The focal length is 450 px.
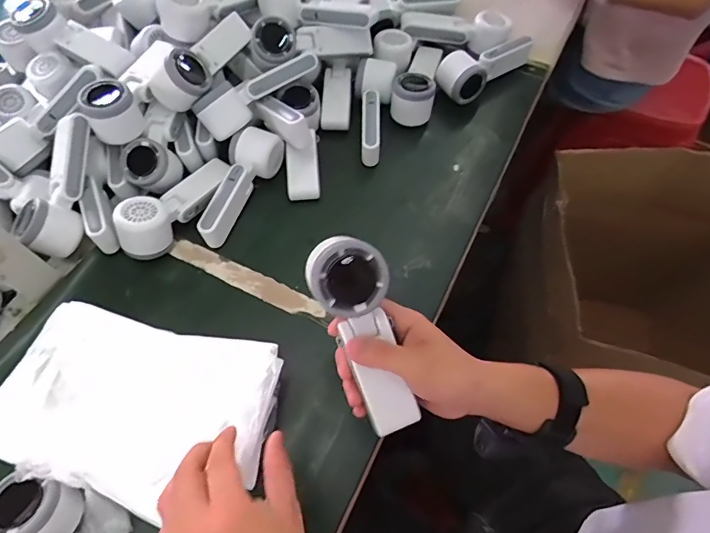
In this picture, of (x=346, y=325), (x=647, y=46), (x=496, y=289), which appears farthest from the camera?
(x=496, y=289)

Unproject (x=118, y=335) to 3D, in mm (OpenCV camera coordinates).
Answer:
(-236, 69, 447)

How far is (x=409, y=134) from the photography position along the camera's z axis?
2.128 ft

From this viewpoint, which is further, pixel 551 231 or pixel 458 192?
pixel 551 231

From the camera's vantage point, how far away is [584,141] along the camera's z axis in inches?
42.08

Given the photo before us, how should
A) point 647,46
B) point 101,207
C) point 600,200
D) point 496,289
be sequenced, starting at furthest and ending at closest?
1. point 496,289
2. point 600,200
3. point 647,46
4. point 101,207

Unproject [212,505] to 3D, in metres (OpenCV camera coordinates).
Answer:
(-0.094, 0.157, 0.294)

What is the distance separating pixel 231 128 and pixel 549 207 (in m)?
0.553

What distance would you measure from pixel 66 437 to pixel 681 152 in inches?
39.51

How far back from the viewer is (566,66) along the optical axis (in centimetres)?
88.7

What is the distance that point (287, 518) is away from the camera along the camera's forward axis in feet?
1.042

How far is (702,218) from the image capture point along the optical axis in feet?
3.216

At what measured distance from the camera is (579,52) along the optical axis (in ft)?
2.795

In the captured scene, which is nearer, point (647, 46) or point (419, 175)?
point (419, 175)

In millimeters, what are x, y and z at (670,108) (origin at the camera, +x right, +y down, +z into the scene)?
(667, -335, 949)

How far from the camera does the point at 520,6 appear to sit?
864 millimetres

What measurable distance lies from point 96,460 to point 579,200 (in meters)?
1.028

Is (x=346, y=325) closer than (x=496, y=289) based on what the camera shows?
Yes

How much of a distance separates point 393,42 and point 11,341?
0.619 meters

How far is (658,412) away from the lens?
389 millimetres

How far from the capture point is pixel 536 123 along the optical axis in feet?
3.490

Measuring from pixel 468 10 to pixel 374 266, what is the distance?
897 millimetres

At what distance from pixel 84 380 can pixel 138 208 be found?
7.74 inches
